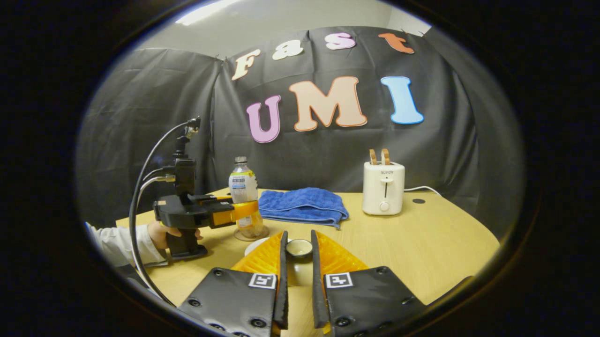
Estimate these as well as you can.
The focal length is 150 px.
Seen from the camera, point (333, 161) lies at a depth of 73.2 centimetres.
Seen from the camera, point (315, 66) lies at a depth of 67.9 centimetres.
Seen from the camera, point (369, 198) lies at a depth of 40.9 centimetres.
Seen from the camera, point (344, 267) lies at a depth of 7.6 centimetres.
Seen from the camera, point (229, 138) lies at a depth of 97.8 centimetres.
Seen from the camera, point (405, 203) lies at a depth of 45.7 centimetres.
